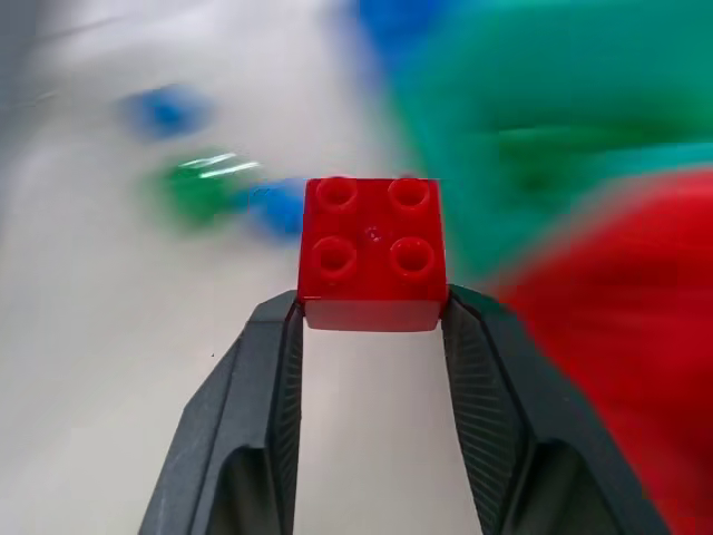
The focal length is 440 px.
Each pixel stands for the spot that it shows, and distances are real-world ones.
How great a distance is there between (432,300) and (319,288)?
0.077 ft

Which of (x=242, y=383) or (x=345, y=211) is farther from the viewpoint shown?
(x=345, y=211)

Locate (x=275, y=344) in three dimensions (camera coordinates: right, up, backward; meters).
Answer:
(-0.012, -0.013, -0.072)

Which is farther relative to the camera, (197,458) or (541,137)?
(541,137)

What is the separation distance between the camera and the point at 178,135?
0.262 meters

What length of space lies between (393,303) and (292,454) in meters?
0.036

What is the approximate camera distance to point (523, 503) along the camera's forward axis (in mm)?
61

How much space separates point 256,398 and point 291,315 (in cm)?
2.3

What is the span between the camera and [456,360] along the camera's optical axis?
0.087 m

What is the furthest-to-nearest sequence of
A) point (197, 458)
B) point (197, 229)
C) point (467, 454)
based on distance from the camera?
point (197, 229), point (467, 454), point (197, 458)

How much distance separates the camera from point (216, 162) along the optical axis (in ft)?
0.819

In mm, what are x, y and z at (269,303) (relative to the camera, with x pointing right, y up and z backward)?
(-16, -8, -89)

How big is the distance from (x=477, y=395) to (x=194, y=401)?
0.147ft

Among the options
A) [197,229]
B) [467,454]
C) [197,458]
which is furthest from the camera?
[197,229]

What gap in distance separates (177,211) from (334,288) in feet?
0.538

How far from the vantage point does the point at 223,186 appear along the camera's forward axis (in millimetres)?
211

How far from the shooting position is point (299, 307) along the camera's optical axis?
0.091m

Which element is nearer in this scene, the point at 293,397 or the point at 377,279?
the point at 293,397

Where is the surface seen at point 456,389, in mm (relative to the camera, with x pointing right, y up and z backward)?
(21, -24, -87)

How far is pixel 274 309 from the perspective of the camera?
0.085 metres

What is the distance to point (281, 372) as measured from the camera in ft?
0.221

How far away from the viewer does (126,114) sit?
27.5 centimetres
